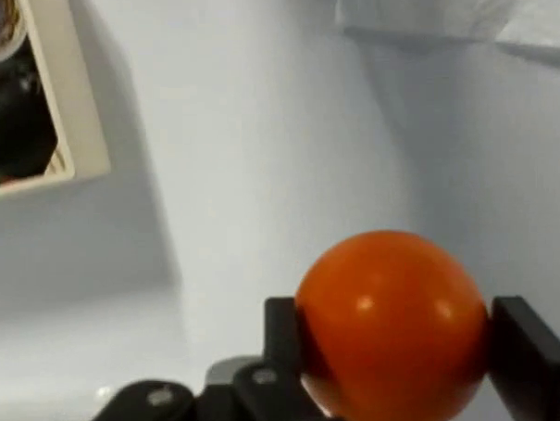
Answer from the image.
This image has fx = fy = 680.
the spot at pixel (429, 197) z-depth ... 39 cm
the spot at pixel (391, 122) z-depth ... 39 cm
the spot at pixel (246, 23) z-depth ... 39 cm
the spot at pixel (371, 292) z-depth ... 15 cm
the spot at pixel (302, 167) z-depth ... 40 cm
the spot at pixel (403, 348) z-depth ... 15 cm
